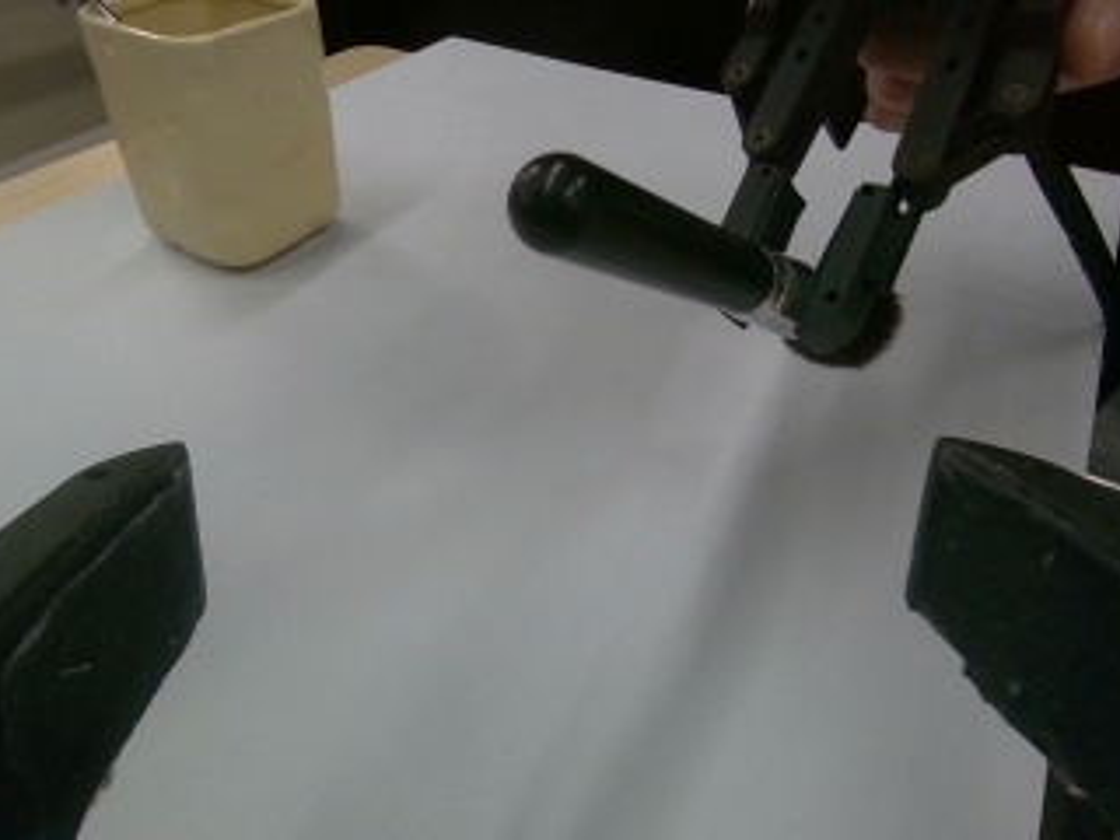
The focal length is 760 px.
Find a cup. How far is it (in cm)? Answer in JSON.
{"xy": [208, 71], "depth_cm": 30.4}
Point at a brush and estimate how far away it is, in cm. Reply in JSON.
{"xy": [589, 218], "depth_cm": 11.9}
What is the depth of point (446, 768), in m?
0.20
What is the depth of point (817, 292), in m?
0.18
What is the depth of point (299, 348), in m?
0.33
